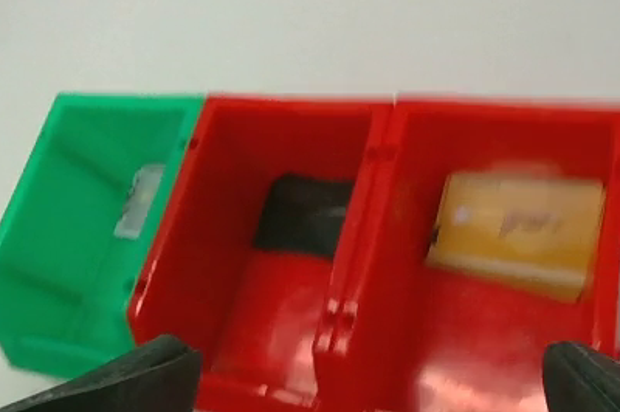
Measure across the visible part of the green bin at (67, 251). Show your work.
Physical size ~ 18.0 cm
Opposite edges: (36, 370), (116, 96)
Size in the image = sqrt((116 - 36)**2 + (370 - 96)**2) = 285 px
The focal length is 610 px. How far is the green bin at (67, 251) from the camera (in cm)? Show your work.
Distance from the camera = focal length * physical size / size in the image = 610 * 18.0 / 285 = 38.5 cm
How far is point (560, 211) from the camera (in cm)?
32.8
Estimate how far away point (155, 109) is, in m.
0.370
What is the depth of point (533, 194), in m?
0.335
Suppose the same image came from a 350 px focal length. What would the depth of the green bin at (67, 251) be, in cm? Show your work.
Distance from the camera = focal length * physical size / size in the image = 350 * 18.0 / 285 = 22.1 cm
